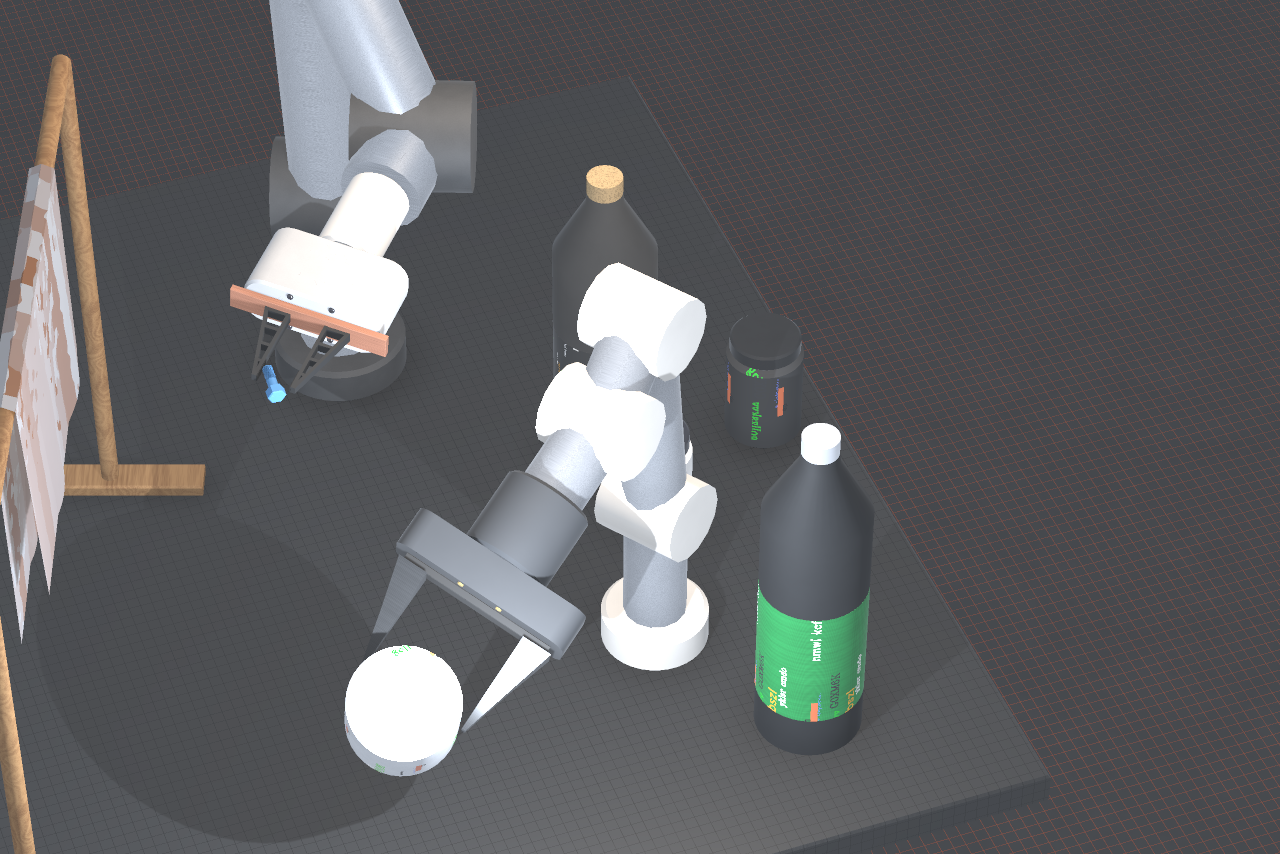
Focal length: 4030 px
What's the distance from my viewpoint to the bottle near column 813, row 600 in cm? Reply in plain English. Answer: Looking through the camera, the bottle near column 813, row 600 is about 312 cm away.
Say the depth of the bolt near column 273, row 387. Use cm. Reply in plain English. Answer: The photo places the bolt near column 273, row 387 at a depth of 302 cm.
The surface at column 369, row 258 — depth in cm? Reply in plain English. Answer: The distance between the lens and the surface at column 369, row 258 is 309 cm.
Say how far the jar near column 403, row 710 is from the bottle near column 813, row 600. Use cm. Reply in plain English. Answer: The estimated distance from the bottle near column 813, row 600 to the jar near column 403, row 710 is 36 cm.
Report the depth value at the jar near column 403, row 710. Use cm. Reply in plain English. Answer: The camera is separated from the jar near column 403, row 710 by 295 cm.
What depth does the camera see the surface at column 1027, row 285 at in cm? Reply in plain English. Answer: The camera depth at the surface at column 1027, row 285 is 490 cm.
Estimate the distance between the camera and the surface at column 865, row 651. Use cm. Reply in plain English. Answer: The camera depth at the surface at column 865, row 651 is 321 cm.
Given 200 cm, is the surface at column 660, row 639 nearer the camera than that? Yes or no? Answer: No.
